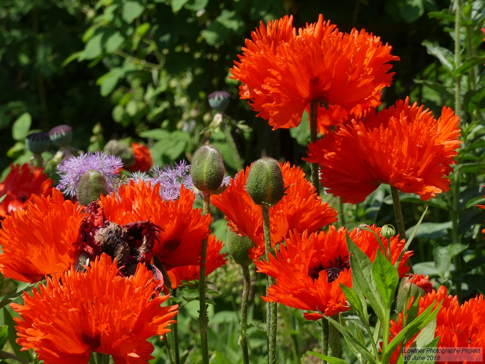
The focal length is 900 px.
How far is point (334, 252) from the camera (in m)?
0.614
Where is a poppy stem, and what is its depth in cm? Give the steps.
Position in the image: (314, 140)
Edges: (313, 101), (317, 194)
Apparent span = √((317 - 313)² + (194 - 101)²) = 93 px
Actual span ≈ 7.3 cm
Distance from the camera = focal length × actual span / apparent span = 900 × 7.3 / 93 = 70.6 cm
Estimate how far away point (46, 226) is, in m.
0.619
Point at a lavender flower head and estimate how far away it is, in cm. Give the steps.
Position in the image: (85, 165)
Edges: (60, 175), (122, 163)
Apparent span = √((122 - 60)² + (175 - 163)²) = 63 px
Actual span ≈ 5.5 cm
Distance from the camera = focal length × actual span / apparent span = 900 × 5.5 / 63 = 78.6 cm
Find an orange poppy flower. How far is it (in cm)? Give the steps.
Position in the image: (311, 69)
Edges: (232, 74), (398, 59)
Apparent span = √((398 - 232)² + (74 - 59)²) = 167 px
Actual span ≈ 12.5 cm
Distance from the camera = focal length × actual span / apparent span = 900 × 12.5 / 167 = 67.4 cm
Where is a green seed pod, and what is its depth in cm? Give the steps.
Position in the image: (207, 169)
Edges: (207, 145), (207, 193)
Apparent span = 193 - 145 = 48 px
Actual span ≈ 3.5 cm
Distance from the camera = focal length × actual span / apparent span = 900 × 3.5 / 48 = 65.6 cm
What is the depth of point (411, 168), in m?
0.659
